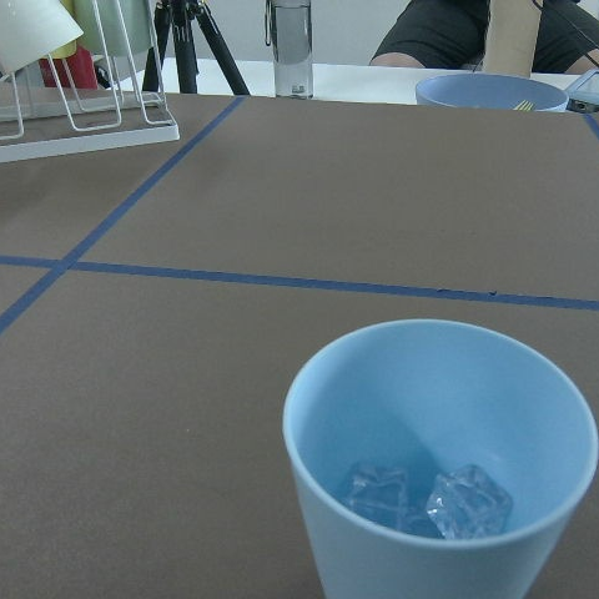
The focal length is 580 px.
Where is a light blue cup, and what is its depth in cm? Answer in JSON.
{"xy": [429, 398], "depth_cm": 18.7}
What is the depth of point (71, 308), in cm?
32.9
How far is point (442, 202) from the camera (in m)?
0.456
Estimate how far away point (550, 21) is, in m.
1.405
